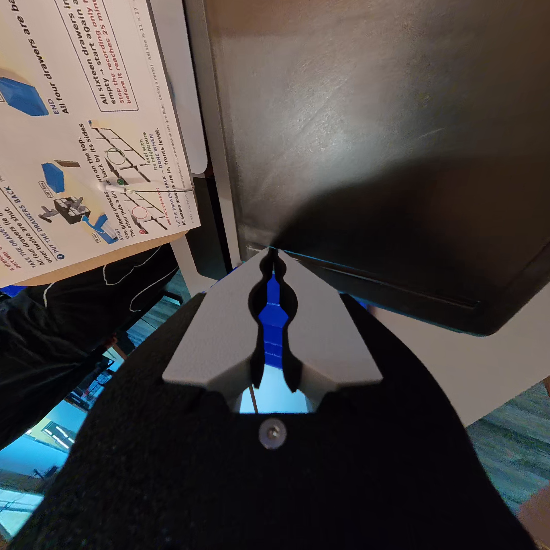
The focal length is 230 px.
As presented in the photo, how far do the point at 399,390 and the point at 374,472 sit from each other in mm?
24

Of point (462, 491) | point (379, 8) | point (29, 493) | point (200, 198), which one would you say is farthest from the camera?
point (29, 493)

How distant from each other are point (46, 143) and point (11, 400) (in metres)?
1.198

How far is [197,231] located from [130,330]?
13.318 feet

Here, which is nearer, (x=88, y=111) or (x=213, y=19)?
(x=213, y=19)

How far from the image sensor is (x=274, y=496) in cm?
4.2

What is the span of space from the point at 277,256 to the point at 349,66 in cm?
8.1

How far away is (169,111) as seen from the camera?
0.786 feet

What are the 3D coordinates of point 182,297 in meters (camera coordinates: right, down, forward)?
(-0.951, 0.235, 2.383)

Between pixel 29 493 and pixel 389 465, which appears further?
pixel 29 493

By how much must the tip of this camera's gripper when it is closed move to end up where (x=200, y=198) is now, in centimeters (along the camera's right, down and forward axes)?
(-14.1, -13.1, 28.7)

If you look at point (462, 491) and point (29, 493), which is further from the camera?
point (29, 493)

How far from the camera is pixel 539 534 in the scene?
0.305m

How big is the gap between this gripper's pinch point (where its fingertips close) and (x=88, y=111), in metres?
0.231

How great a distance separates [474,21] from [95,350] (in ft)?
5.118

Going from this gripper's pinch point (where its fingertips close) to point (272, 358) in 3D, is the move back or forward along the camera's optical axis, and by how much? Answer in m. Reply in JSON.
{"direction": "forward", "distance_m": 0.381}

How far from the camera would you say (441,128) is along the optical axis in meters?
0.082

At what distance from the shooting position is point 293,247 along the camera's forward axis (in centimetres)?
14.3

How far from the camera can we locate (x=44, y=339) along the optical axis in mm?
965

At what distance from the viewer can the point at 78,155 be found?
22.9cm

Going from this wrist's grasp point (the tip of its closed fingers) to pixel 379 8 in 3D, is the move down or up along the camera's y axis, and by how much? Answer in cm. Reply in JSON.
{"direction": "up", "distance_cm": 6.8}

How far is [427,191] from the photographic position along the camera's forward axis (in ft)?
0.313

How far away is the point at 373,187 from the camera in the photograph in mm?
104

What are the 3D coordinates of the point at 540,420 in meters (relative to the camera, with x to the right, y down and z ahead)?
(1.593, 0.872, 1.386)

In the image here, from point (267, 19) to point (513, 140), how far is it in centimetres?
9.6

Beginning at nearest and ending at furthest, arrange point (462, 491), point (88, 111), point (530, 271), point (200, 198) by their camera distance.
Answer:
point (462, 491) < point (530, 271) < point (88, 111) < point (200, 198)

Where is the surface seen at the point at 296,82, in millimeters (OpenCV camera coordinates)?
(9, -77, 93)
